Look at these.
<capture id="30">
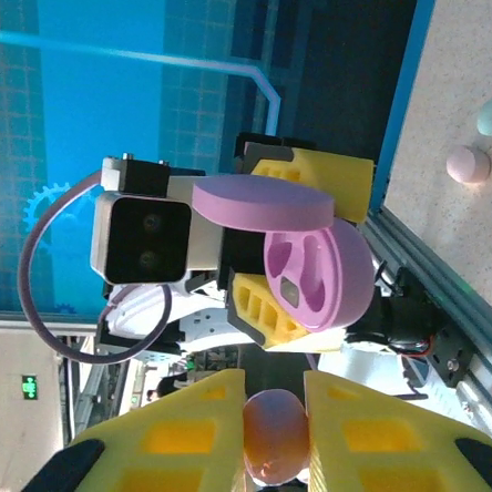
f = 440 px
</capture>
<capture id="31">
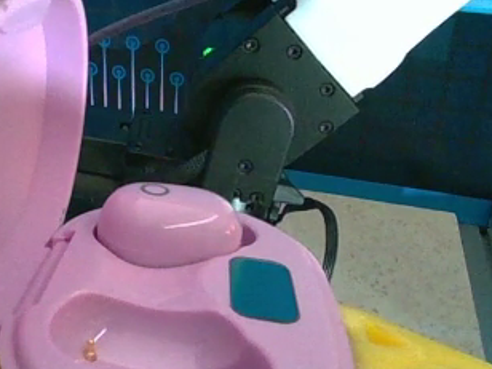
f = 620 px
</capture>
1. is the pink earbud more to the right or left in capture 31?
left
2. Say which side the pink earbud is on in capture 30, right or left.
right
